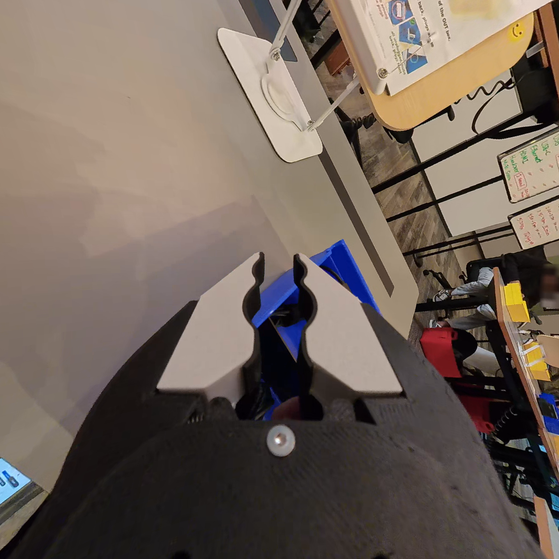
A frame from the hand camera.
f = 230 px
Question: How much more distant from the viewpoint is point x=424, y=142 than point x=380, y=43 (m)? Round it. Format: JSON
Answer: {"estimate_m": 3.38}

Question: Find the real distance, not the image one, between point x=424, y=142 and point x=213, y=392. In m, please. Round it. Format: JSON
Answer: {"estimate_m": 4.80}

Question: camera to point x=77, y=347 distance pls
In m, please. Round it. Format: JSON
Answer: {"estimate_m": 0.19}

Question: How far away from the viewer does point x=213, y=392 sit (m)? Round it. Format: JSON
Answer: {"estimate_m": 0.06}

